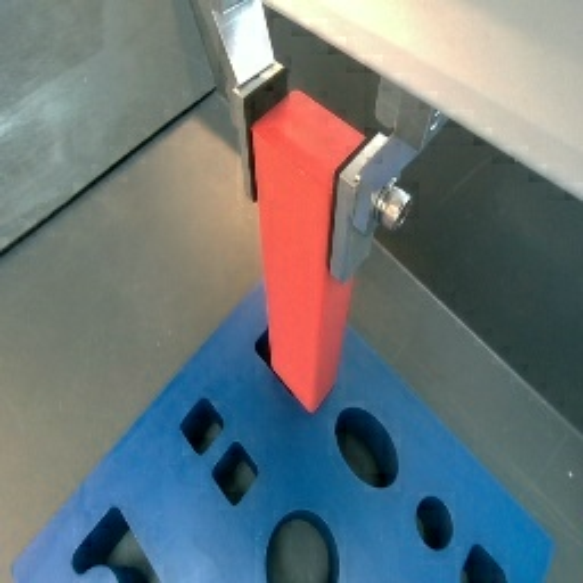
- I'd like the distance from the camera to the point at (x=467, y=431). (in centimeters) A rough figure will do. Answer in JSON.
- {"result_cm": 29}
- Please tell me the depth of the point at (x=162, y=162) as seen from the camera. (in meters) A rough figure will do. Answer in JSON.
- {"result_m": 0.40}
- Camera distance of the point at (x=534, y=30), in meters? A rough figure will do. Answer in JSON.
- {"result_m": 0.06}
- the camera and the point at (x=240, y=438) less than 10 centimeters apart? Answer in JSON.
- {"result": false}
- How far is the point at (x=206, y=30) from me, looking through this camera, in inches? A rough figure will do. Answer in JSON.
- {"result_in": 17}
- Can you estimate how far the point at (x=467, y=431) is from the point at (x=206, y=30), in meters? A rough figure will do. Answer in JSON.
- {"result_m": 0.42}
